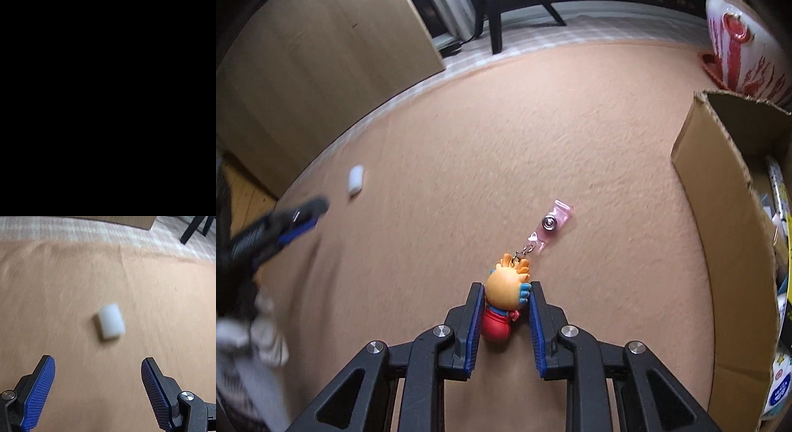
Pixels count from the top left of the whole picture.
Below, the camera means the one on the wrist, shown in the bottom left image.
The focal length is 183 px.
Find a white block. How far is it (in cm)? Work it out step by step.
Location: (110, 325)
Endpoints: (108, 304), (115, 337)
Span in the image = √((115 − 108)² + (337 − 304)²) = 34 px
Physical span ≈ 3.1 cm
Depth = focal length × physical span / span in the image = 183 × 3.1 / 34 = 16.7 cm
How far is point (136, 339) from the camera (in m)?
0.176
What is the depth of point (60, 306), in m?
0.167
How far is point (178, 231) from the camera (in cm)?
33.2
